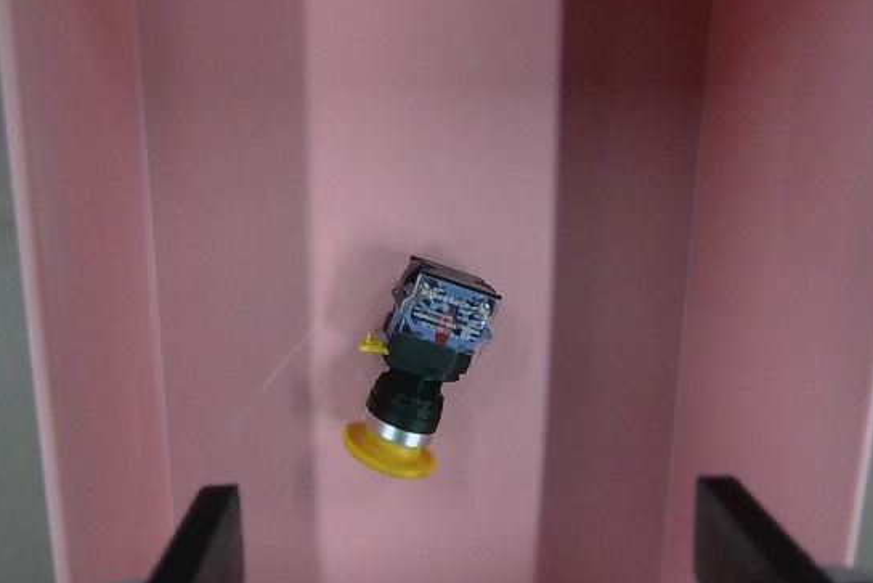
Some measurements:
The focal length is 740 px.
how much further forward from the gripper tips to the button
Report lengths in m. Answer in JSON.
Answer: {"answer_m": 0.12}
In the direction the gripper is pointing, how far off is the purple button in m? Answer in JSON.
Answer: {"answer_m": null}
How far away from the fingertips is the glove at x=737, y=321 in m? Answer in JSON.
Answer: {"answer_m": null}
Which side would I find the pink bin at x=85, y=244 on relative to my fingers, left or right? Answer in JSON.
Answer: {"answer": "left"}
